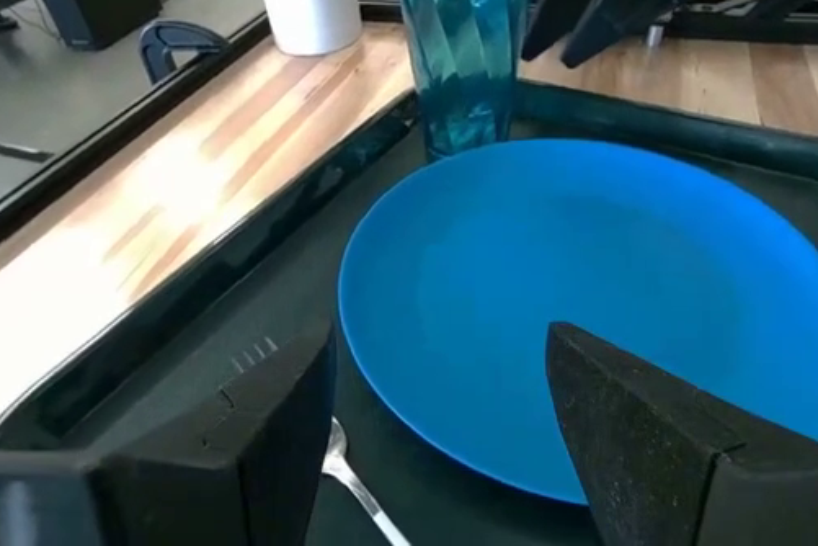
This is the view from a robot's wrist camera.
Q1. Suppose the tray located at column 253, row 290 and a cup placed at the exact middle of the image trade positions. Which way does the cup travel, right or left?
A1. left

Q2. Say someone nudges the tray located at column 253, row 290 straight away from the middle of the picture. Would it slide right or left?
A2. left

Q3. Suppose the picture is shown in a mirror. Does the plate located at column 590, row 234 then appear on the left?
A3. yes

